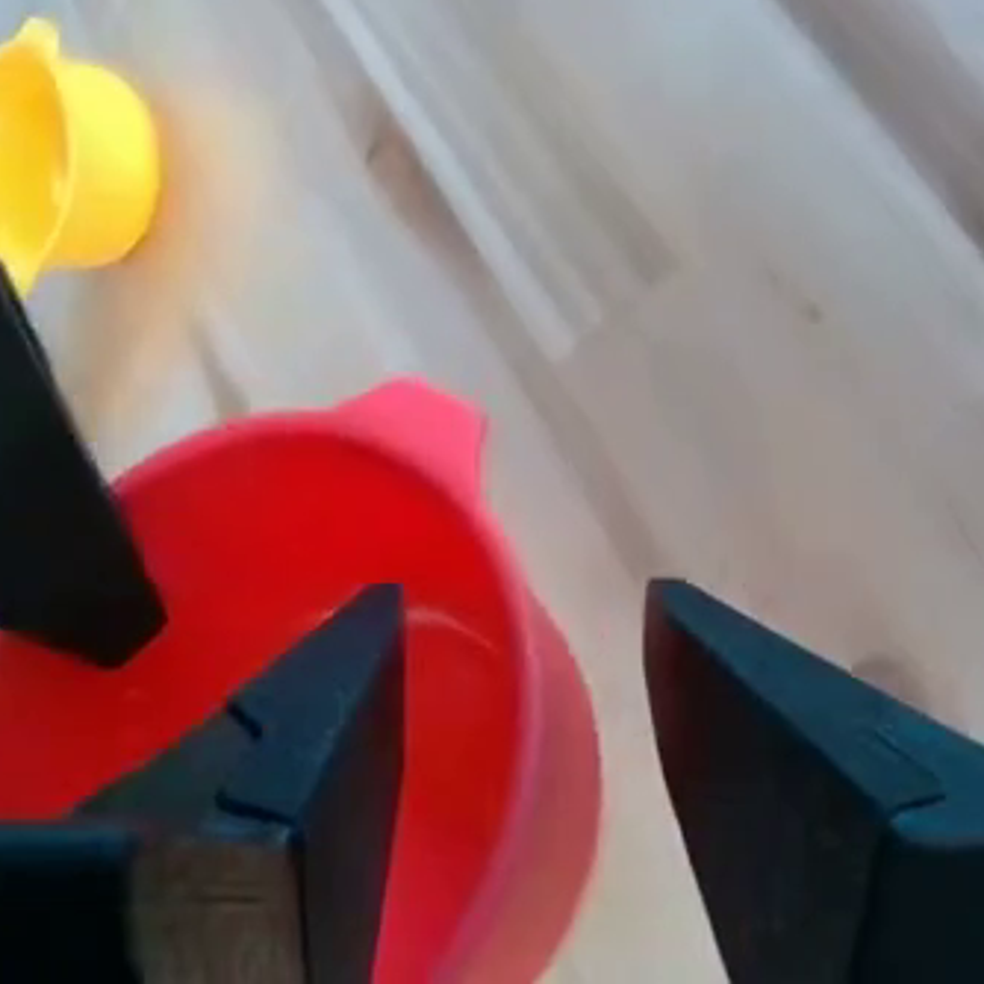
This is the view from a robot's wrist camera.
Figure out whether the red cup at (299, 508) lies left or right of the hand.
left
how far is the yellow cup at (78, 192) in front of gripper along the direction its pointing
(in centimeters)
20.7 centimeters
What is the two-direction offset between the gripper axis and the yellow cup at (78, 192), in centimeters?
left: 12.5 centimeters / up: 2.9 centimeters
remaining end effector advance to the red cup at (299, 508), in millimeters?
27 millimeters
